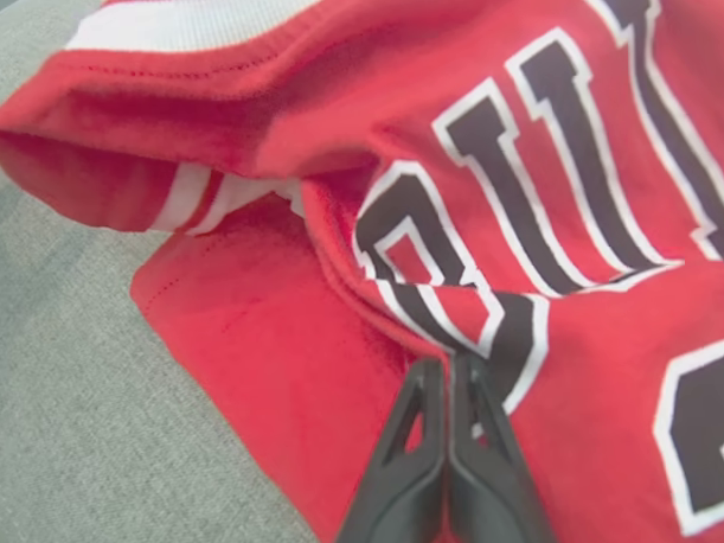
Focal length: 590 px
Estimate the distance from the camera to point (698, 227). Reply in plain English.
The picture puts point (698, 227) at a depth of 11.7 centimeters.

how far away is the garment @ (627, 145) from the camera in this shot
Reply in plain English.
The garment @ (627, 145) has a depth from the camera of 12.4 centimeters.

